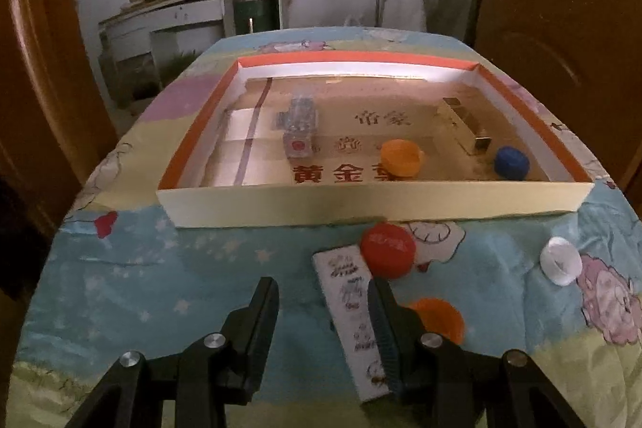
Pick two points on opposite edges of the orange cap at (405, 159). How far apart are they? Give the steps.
True size ~ 3.0 cm
Opposite edges: (380, 156), (423, 162)
Size in pixels = sqrt((423 - 380)**2 + (162 - 156)**2) = 43 px
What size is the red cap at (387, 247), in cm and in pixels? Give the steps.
True size ~ 3.1 cm
Opposite edges: (376, 224), (402, 276)
Size in pixels = sqrt((402 - 376)**2 + (276 - 224)**2) = 58 px
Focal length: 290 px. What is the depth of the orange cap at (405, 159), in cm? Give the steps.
Distance = focal length * true size / size in pixels = 290 * 3.0 / 43 = 20.2 cm
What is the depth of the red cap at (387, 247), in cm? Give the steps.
Distance = focal length * true size / size in pixels = 290 * 3.1 / 58 = 15.5 cm
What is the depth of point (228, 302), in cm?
13.6
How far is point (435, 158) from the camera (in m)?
0.21
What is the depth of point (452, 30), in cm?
119.1
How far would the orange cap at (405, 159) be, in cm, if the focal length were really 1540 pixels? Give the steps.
Distance = focal length * true size / size in pixels = 1540 * 3.0 / 43 = 107.4 cm
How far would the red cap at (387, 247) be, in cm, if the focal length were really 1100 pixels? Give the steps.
Distance = focal length * true size / size in pixels = 1100 * 3.1 / 58 = 58.8 cm
